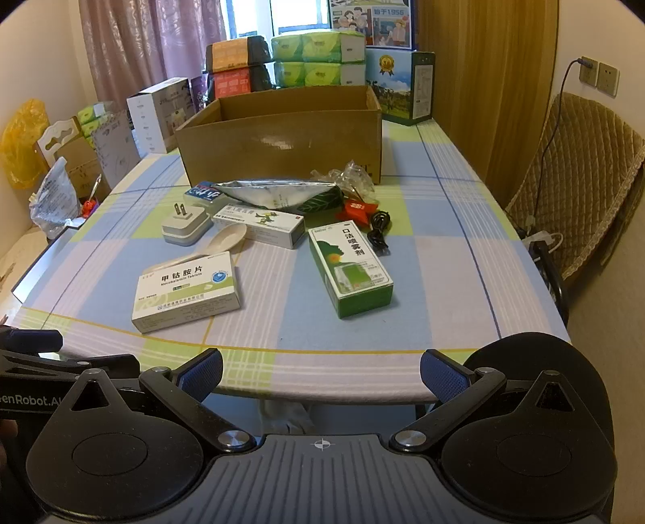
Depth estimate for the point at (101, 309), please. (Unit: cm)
Roughly 32.4 cm
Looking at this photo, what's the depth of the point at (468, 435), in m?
Roughly 0.054 m
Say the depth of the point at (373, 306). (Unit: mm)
Roughly 303 mm
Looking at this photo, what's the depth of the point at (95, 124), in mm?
Roughly 1068 mm
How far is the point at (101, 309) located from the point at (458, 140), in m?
Roughly 1.053 m
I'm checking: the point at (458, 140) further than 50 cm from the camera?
Yes
